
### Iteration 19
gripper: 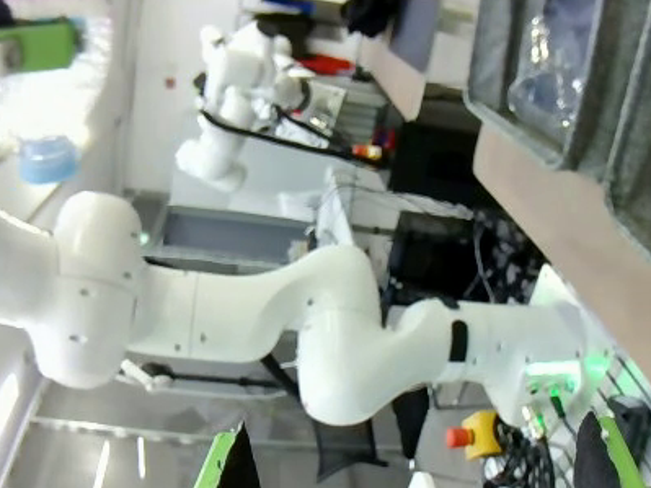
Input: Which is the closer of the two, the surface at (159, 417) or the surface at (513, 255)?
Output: That would be the surface at (513, 255).

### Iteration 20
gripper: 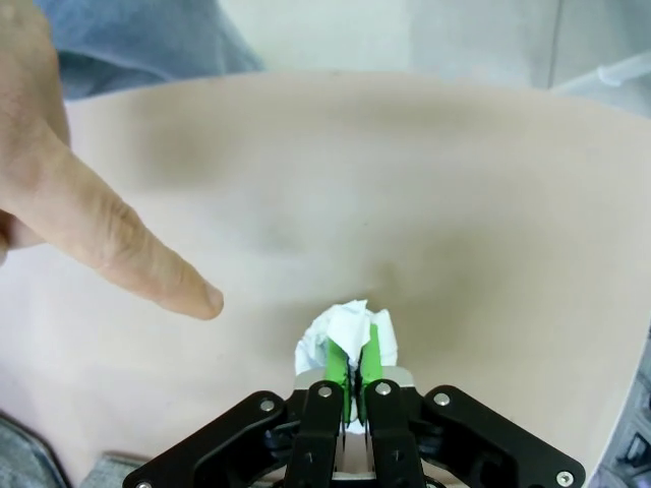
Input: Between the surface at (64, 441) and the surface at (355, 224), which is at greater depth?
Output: The surface at (64, 441) is deeper.
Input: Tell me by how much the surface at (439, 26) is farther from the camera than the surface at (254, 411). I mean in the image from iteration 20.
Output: Estimated 0.82 m.
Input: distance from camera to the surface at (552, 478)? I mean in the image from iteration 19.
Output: Its depth is about 0.77 m.
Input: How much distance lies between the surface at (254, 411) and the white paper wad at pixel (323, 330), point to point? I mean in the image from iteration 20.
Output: roughly 0.06 m
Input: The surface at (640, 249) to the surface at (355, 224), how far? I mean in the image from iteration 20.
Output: My estimate is 0.17 m.
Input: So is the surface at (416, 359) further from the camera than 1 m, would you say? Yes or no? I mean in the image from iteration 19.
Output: No
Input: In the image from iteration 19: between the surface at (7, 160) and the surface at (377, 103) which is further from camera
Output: Farther: the surface at (7, 160)
